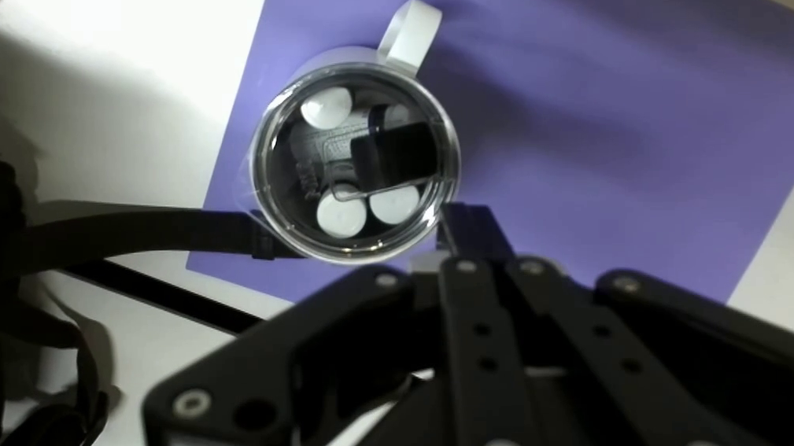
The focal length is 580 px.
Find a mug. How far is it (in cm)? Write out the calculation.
Location: (355, 97)
Endpoints: (250, 150), (452, 122)
Size in the image = √((452 - 250)² + (150 - 122)²) = 204 px
True size ≈ 8.3 cm
Depth = focal length · true size / size in the image = 580 · 8.3 / 204 = 23.6 cm
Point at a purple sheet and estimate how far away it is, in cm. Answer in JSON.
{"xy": [638, 87], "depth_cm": 32.6}
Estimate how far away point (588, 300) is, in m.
0.11
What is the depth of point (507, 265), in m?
0.13
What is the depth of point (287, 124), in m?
0.24
